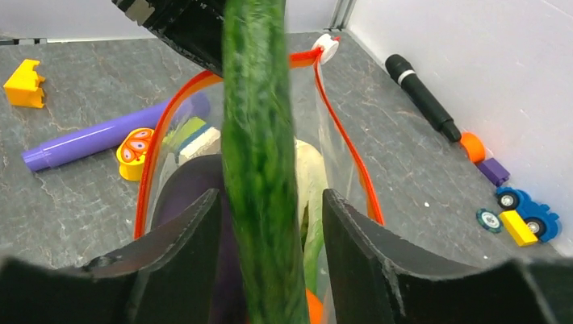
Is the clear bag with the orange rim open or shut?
Open
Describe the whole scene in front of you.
Your black gripper fingers are at the bottom of the view, with a long green vegetable upright between them and an open, orange-rimmed clear bag behind it holding a dark purple item and other things. Around the bag on the grey surface are a purple cylinder, a black microphone-like object, and colourful toy pieces in yellow, orange, purple and blue. White walls or panels border the surface.
Which is at less depth: the spot at 272,59 or the spot at 123,92?
the spot at 272,59
So how far away from us is the spot at 501,27 in this picture? In metres, please.
0.549 meters
how far away is the point @ 262,155 from the camera in this shot
In metres, please.
0.126 meters
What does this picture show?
A gripper is holding a long green vegetable, which looks like a cucumber, over an open clear bag with an orange rim that has other items inside.
Give me the difference in range between the spot at 547,217 and the spot at 12,95, the first being farther. In metres, please.
0.068 meters
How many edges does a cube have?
Twelve
